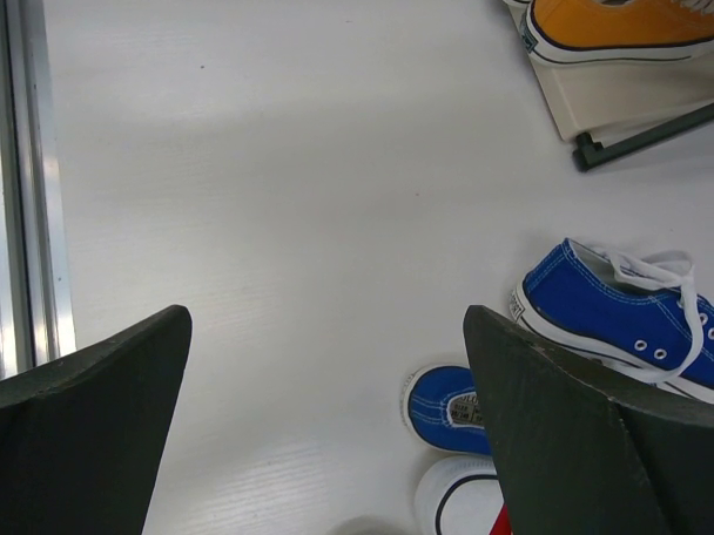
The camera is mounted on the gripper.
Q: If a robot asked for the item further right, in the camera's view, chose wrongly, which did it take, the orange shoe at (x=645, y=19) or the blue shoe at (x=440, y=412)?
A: the blue shoe
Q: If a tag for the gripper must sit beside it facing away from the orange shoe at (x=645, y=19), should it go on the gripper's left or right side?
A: left
